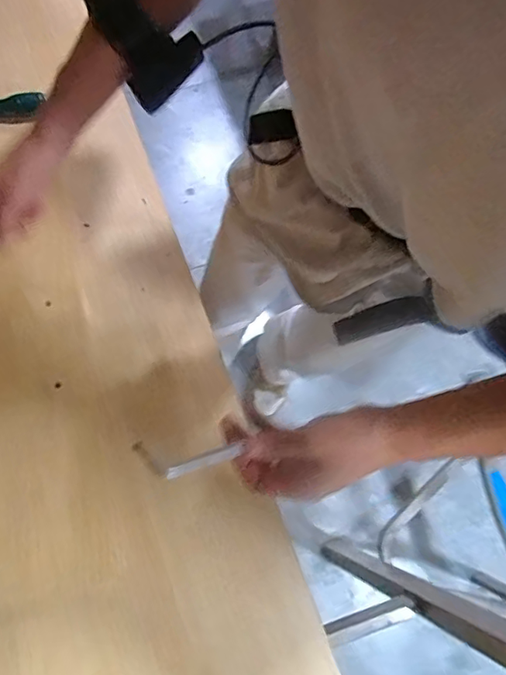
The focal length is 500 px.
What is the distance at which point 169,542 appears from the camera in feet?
1.722

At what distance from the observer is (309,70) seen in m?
0.313

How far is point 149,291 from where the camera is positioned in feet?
1.917

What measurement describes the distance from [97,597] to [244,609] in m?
0.150

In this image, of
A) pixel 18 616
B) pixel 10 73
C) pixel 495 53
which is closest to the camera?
pixel 495 53

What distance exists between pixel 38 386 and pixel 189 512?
210 millimetres

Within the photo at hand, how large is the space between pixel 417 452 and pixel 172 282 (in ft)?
1.058

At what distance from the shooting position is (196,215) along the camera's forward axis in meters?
1.379

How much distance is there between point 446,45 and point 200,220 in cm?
121.5

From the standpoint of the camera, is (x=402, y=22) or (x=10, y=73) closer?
(x=402, y=22)

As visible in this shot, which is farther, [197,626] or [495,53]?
[197,626]

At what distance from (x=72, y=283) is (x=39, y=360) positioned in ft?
0.330

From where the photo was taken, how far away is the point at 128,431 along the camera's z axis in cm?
53.3

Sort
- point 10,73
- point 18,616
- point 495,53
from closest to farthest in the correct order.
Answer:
point 495,53
point 18,616
point 10,73

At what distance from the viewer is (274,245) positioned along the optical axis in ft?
1.896

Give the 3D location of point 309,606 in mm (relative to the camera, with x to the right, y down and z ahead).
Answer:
(47, 271, 555)

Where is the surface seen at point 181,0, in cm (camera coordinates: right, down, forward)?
(-6.2, -28.6, 39.2)

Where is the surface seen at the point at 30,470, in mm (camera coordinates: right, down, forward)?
(-230, 135, 481)

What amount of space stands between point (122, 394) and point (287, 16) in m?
0.398

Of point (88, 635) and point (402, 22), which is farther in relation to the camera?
point (88, 635)

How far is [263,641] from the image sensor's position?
534 millimetres

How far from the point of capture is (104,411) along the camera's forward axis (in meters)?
0.531

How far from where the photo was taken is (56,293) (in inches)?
21.53
